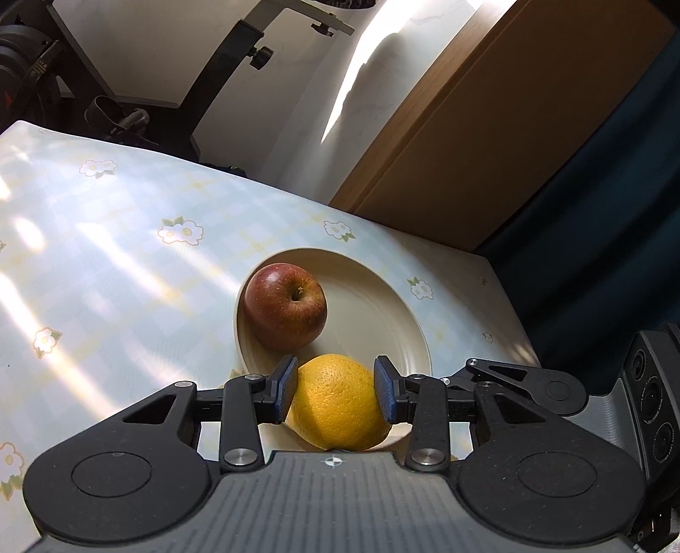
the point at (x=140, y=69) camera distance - 61.6 cm
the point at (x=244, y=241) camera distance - 31.3 cm
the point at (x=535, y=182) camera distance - 49.0 cm
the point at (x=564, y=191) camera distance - 49.2 cm
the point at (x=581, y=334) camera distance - 49.4 cm
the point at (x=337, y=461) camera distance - 6.1 cm
